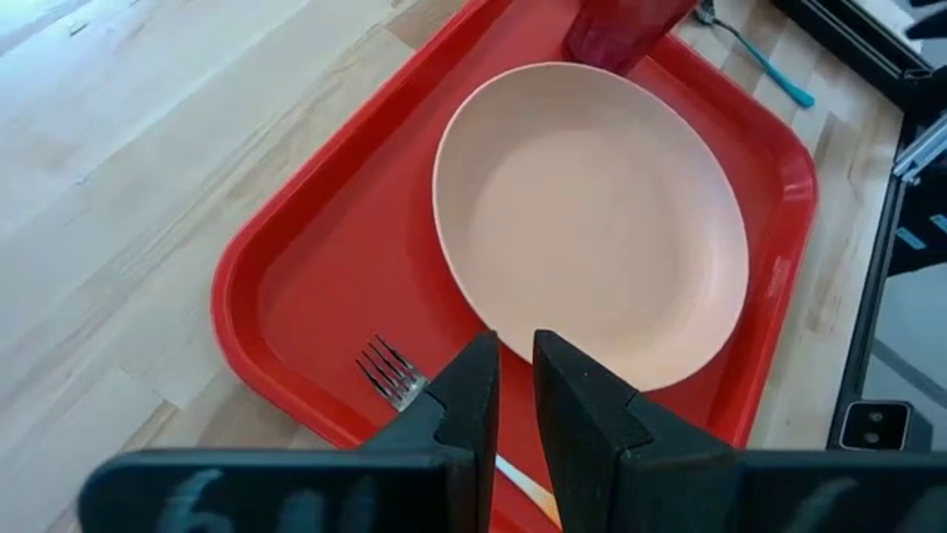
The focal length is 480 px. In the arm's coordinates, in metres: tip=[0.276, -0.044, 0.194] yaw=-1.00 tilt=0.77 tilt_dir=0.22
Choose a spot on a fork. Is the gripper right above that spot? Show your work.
Fork: at (400, 382)
Spot straight below the gripper: (389, 416)
Error right in the picture ~ 0.005 m
Error up in the picture ~ 0.021 m
Picture right, in the arm's axes = (cos(yaw), sin(yaw)) = (cos(-1.00), sin(-1.00)) = (0.540, -0.841)
Picture up, in the arm's axes = (-sin(yaw), cos(yaw)) = (0.841, 0.540)
Move = error right * picture right + error up * picture up = 0.005 * (0.540, -0.841) + 0.021 * (0.841, 0.540) = (0.020, 0.007) m
New position = tip + move = (0.276, -0.044) + (0.020, 0.007) = (0.296, -0.037) m
Length of the move = sqrt(0.020**2 + 0.007**2) = 0.021 m
Lined up (within 0.02 m)? 0.021 >= 0.02, so no
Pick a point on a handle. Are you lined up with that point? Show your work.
Handle: at (534, 490)
Spot straight below the gripper: (389, 416)
Error right in the picture ~ 0.094 m
Error up in the picture ~ -0.045 m
Picture right, in the arm's axes = (cos(yaw), sin(yaw)) = (cos(-1.00), sin(-1.00)) = (0.540, -0.841)
Picture up, in the arm's axes = (-sin(yaw), cos(yaw)) = (0.841, 0.540)
Move = error right * picture right + error up * picture up = 0.094 * (0.540, -0.841) + (-0.045) * (0.841, 0.540) = (0.013, -0.103) m
New position = tip + move = (0.276, -0.044) + (0.013, -0.103) = (0.289, -0.147) m
Length of the move = sqrt(0.013**2 + (-0.103)**2) = 0.104 m
Lined up (within 0.02 m)? 0.104 >= 0.02, so no
